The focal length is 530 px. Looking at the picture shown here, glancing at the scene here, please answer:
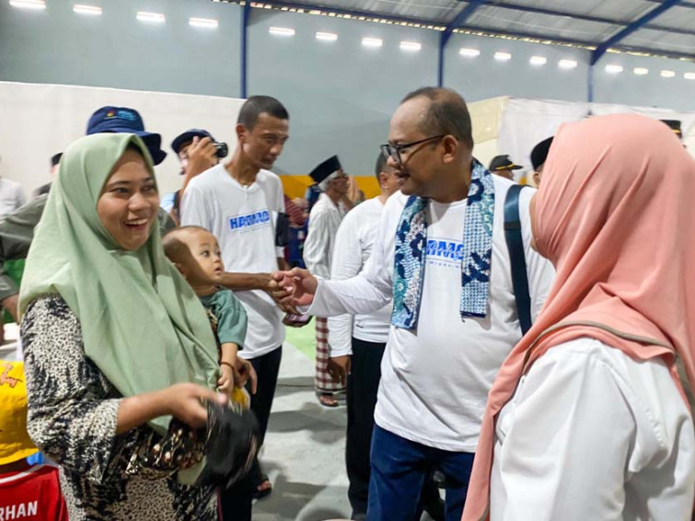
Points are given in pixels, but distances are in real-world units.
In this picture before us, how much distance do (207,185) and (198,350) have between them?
142 cm

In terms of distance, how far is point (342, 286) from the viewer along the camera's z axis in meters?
2.20

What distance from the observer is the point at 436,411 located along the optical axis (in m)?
1.77

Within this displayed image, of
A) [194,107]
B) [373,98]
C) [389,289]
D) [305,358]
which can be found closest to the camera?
[389,289]

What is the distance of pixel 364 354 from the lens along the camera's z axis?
3.03m

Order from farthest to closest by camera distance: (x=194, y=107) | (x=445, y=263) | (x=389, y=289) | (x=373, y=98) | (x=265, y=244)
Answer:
(x=373, y=98)
(x=194, y=107)
(x=265, y=244)
(x=389, y=289)
(x=445, y=263)

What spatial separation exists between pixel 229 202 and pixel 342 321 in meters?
0.93

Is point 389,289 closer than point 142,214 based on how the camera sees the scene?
No

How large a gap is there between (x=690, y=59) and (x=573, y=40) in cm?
388

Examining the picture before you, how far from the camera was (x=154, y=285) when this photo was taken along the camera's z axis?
4.72 feet

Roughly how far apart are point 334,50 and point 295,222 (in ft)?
20.5

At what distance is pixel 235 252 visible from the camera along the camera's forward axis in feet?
8.95

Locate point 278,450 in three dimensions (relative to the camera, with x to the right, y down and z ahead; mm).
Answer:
(-483, 1330, 3741)

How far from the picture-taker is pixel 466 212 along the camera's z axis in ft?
5.80

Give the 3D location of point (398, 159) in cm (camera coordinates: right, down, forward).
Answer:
(17, -35, 185)

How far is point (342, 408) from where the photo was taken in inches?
179

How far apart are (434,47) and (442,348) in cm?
1197

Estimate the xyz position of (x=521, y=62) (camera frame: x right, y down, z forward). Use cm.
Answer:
(426, -486, 1309)

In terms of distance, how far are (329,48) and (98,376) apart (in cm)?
1145

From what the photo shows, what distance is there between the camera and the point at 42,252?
128cm

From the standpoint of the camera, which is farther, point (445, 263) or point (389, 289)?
point (389, 289)

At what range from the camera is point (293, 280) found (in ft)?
7.15
